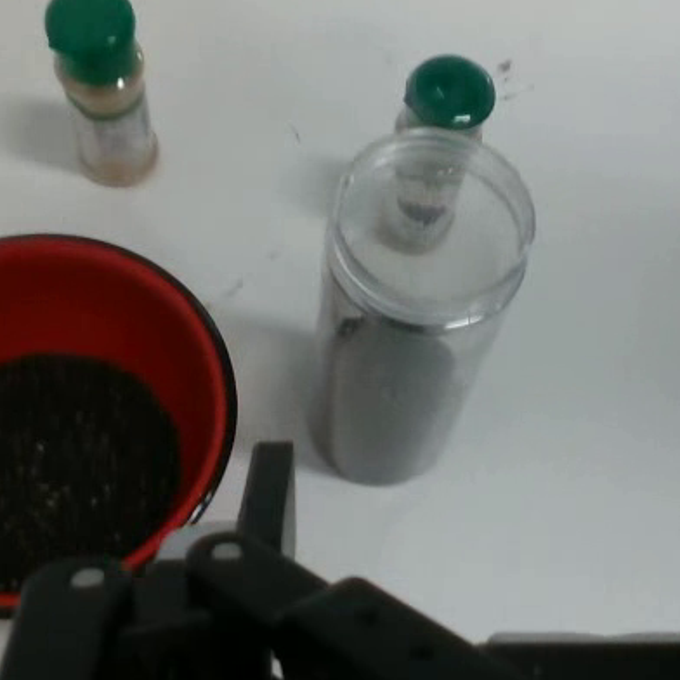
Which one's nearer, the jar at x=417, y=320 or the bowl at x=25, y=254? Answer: the jar
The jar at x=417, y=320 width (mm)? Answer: 58 mm
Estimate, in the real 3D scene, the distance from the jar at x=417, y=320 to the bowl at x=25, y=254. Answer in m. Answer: 0.197 m
